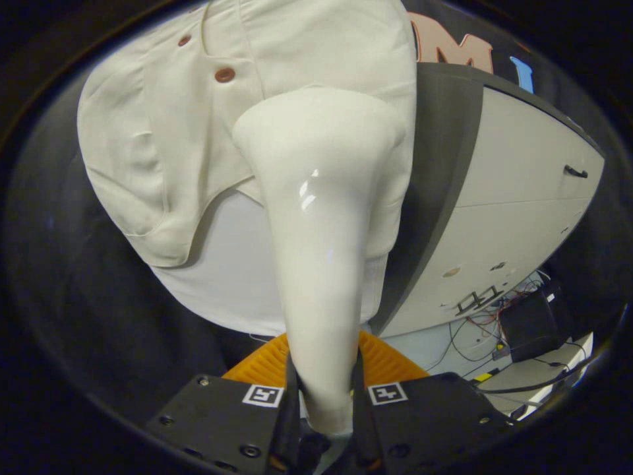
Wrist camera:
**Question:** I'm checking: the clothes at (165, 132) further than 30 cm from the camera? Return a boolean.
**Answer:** false

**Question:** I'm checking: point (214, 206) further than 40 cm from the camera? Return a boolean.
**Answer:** false

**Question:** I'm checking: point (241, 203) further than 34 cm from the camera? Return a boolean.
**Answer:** false

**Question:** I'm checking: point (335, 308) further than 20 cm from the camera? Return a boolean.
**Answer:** false

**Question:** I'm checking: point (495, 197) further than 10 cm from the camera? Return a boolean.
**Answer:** true

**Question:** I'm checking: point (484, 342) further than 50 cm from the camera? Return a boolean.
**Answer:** true

